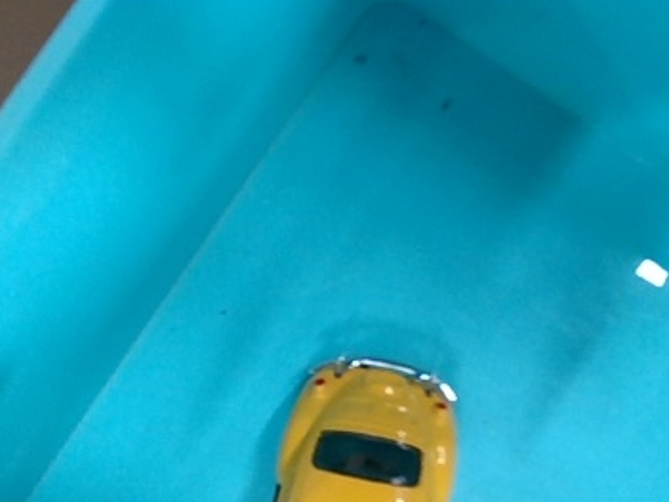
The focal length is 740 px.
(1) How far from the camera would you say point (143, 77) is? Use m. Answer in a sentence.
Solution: Point (143, 77) appears at a camera distance of 0.140 meters.
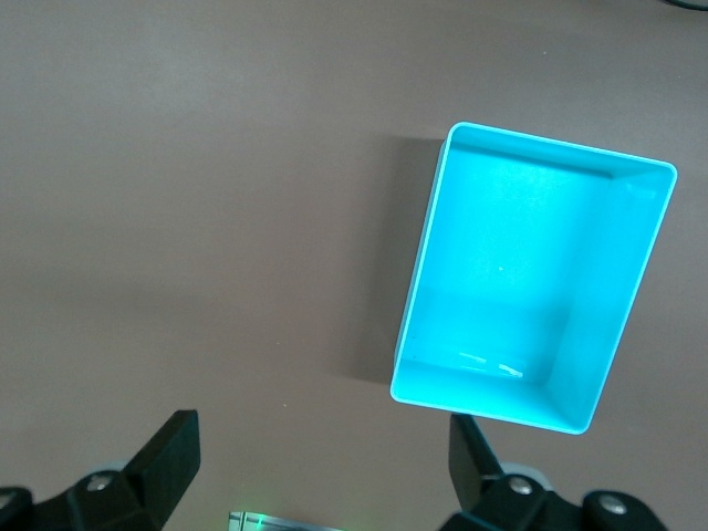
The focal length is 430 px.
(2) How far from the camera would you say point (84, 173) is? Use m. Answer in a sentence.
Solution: Point (84, 173) appears at a camera distance of 0.561 meters.
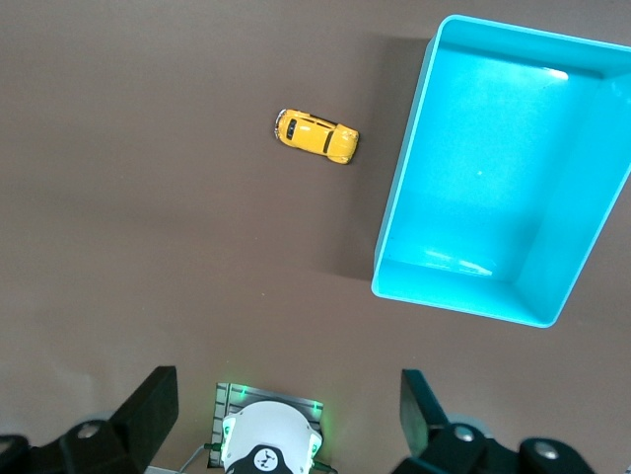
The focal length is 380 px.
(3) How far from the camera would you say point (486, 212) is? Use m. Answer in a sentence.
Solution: Point (486, 212) appears at a camera distance of 0.538 meters.
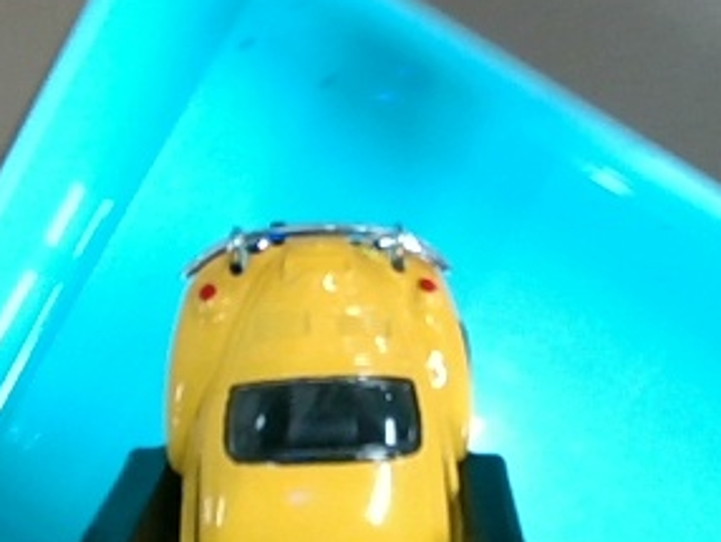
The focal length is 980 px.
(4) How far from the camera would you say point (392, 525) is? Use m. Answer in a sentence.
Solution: Point (392, 525) appears at a camera distance of 0.141 meters.
